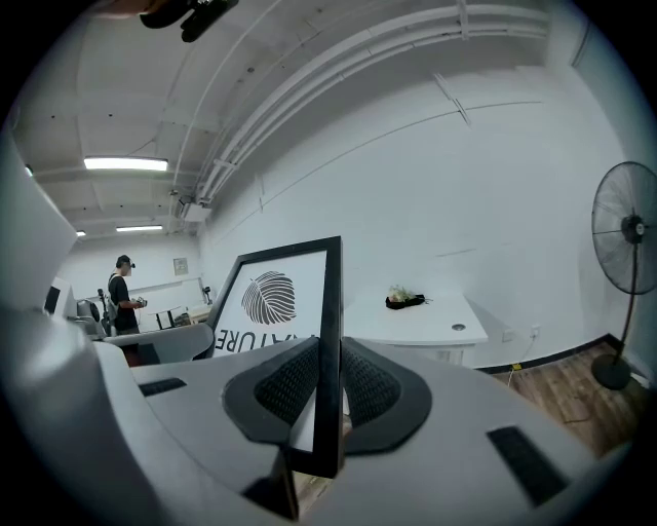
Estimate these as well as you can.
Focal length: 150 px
Q1. Please report the distance between the lens and the spot at pixel 320,137.
A1. 146.9 centimeters

Q2. Between the spot at pixel 313,187 and the spot at pixel 283,360, what's closest to the camera?
A2. the spot at pixel 283,360

Q3. between the spot at pixel 206,239 and the spot at pixel 308,261 which is further from camera
A3. the spot at pixel 206,239

